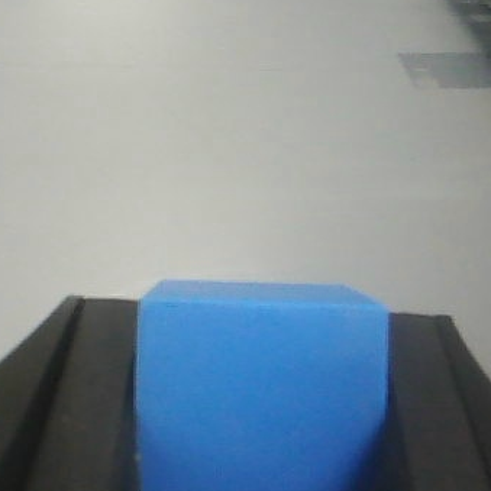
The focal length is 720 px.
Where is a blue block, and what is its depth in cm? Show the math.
Pixel: (262, 430)
Endpoints: (137, 418), (384, 420)
Span in the image = √((384 − 137)² + (420 − 418)²) = 247 px
Actual span ≈ 3.3 cm
Distance from the camera = focal length × actual span / span in the image = 720 × 3.3 / 247 = 9.6 cm
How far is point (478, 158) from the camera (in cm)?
163.8
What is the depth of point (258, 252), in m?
1.379
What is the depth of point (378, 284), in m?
1.354
